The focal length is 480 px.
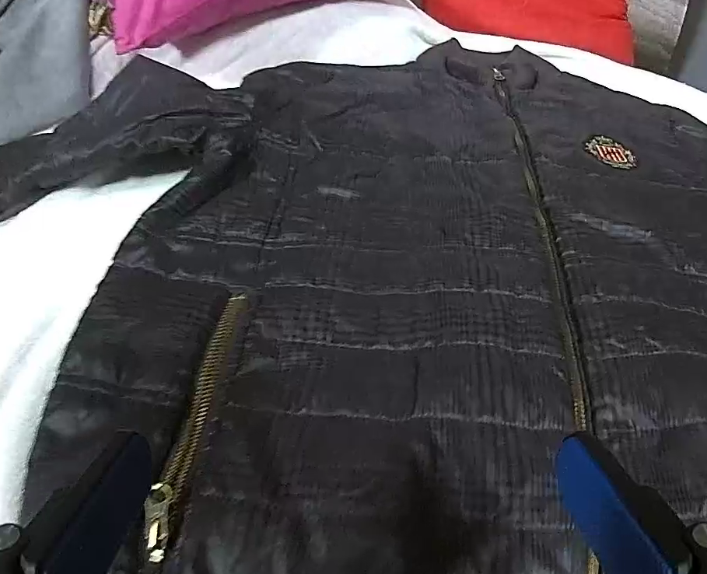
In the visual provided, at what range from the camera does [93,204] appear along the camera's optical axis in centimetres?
31.4

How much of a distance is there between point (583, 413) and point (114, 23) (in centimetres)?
51.5

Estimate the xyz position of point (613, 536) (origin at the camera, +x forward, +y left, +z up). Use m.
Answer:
(0.073, -0.050, -0.048)

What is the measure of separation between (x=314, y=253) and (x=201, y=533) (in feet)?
0.498

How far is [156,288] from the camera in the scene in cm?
23.0

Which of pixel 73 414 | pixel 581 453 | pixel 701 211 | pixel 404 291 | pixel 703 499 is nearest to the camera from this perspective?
pixel 581 453

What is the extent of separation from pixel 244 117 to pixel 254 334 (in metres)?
0.178

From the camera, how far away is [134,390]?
0.191 m

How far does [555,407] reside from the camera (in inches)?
7.13

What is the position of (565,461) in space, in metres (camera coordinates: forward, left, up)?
(0.099, -0.050, -0.041)

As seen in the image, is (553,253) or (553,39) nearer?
(553,253)

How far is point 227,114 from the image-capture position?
0.311 metres

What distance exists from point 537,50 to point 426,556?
656 mm

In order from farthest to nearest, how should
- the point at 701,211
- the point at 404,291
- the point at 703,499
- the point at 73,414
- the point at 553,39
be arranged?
1. the point at 553,39
2. the point at 701,211
3. the point at 404,291
4. the point at 73,414
5. the point at 703,499

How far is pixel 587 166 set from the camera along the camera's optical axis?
1.046 ft

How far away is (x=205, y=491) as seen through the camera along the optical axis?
0.520 feet

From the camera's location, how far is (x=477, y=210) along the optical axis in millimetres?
277

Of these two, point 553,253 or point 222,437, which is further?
point 553,253

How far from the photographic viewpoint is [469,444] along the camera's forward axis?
171 millimetres

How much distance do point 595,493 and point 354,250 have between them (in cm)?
18.7

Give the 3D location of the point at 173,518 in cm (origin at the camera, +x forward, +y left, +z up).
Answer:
(15.0, 6.5, -8.3)

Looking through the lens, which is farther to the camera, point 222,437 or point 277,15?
point 277,15

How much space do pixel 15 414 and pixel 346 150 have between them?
0.266 meters
